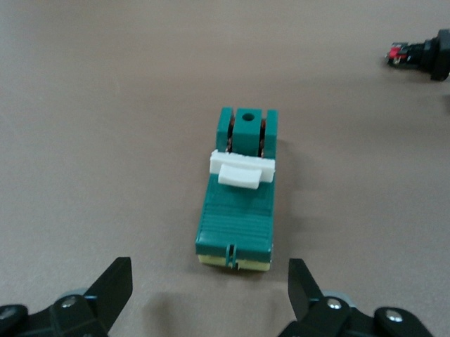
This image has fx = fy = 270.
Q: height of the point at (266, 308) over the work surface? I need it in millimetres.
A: 0mm.
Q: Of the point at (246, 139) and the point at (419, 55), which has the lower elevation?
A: The point at (419, 55).
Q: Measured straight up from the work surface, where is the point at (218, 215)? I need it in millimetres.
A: 30mm.
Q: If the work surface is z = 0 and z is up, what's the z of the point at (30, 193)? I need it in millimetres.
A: 0mm.
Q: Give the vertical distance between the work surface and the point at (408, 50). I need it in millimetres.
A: 19mm.
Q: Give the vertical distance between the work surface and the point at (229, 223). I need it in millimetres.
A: 30mm.
